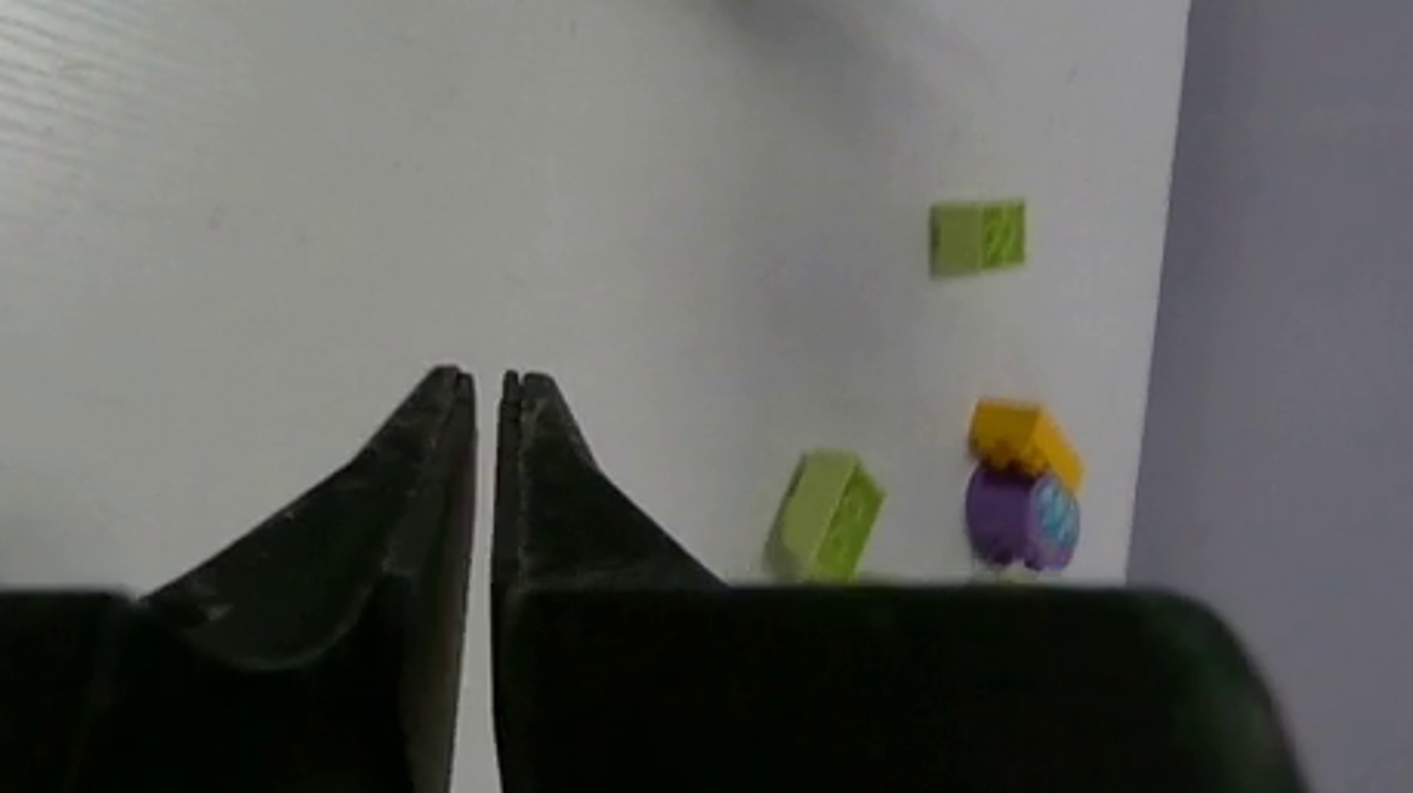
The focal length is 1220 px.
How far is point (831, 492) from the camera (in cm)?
46.6
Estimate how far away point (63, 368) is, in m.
0.273
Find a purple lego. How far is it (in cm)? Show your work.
Position in the image: (1025, 519)
Edge pixels: (1018, 562), (1026, 475)
Apparent size = √((1026 - 1018)² + (562 - 475)²) = 87 px
True size ≈ 4.2 cm
Distance from the camera = focal length · true size / apparent size = 1220 · 4.2 / 87 = 58.9 cm
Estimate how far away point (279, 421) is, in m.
0.314
